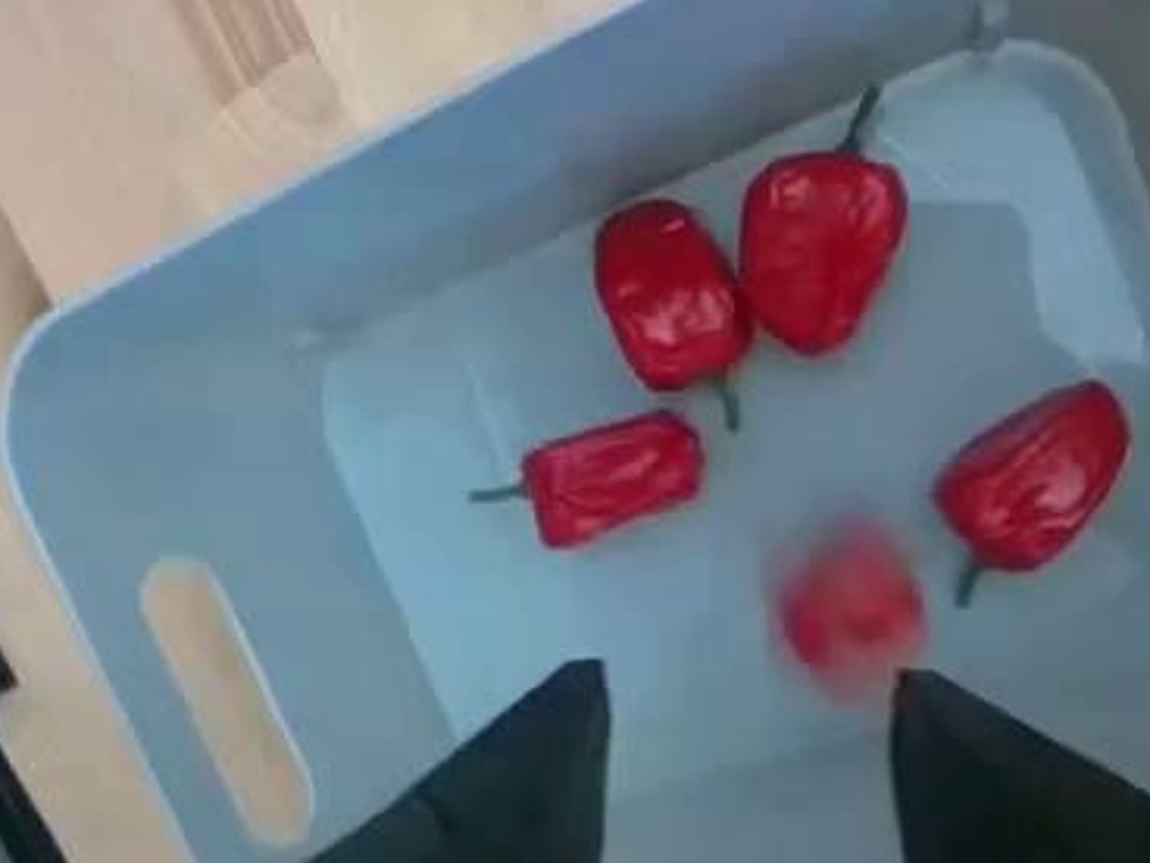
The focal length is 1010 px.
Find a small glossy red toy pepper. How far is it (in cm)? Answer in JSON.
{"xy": [829, 198], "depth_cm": 18.7}
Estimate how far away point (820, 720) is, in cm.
22.7
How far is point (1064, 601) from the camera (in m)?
0.209
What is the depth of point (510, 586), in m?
0.241
